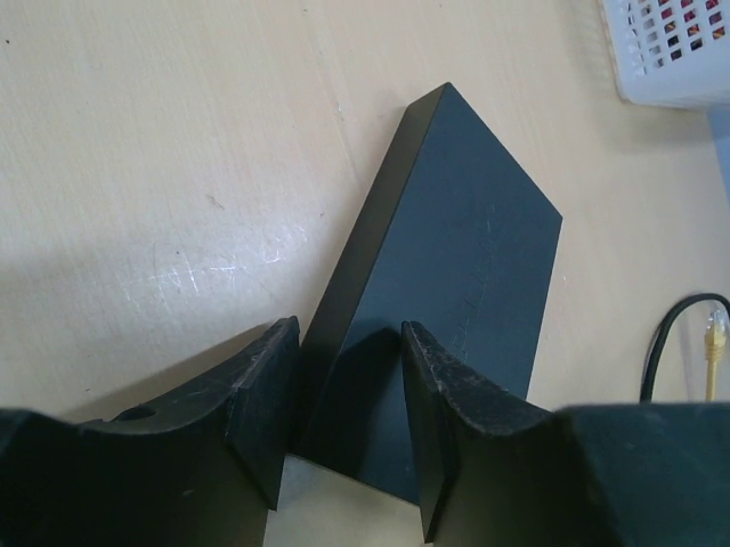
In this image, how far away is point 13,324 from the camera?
4.13 inches

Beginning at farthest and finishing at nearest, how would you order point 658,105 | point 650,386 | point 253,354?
1. point 658,105
2. point 650,386
3. point 253,354

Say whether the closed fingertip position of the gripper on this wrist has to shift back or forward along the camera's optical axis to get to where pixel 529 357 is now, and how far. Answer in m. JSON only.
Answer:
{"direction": "forward", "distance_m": 0.047}

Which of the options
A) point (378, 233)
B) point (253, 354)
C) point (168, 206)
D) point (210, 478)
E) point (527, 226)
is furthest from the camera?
point (527, 226)

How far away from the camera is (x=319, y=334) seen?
0.148 m

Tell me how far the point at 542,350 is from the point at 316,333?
0.500 feet

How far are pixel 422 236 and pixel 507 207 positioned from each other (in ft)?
0.184

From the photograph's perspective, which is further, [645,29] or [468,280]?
[645,29]

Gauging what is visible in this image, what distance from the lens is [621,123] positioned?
1.212ft

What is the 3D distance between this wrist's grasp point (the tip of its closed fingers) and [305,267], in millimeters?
28

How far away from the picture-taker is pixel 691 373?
402 millimetres

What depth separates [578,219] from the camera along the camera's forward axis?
0.297m

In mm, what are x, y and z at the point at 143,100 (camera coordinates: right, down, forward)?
(-66, -53, 130)

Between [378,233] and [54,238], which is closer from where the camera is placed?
[54,238]

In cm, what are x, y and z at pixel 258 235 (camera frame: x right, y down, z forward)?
(-3.7, -1.5, 14.8)

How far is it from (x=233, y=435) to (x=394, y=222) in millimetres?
97

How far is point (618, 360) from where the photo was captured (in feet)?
1.015

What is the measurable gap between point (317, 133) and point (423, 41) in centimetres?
9.1

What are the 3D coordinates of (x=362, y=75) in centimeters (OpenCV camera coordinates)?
(-0.3, -8.6, 18.8)

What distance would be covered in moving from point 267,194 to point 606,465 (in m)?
0.139

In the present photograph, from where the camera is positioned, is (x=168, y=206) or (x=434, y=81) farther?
(x=434, y=81)

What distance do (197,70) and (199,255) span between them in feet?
0.199

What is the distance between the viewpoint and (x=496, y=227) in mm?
189

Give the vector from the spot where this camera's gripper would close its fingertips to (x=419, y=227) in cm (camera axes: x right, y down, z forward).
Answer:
(2.4, -3.5, 1.2)

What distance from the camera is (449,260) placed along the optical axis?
16.9 centimetres

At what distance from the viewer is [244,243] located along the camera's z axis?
0.475 ft

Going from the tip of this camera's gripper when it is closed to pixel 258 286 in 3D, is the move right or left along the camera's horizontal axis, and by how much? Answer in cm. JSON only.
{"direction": "left", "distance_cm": 3.0}
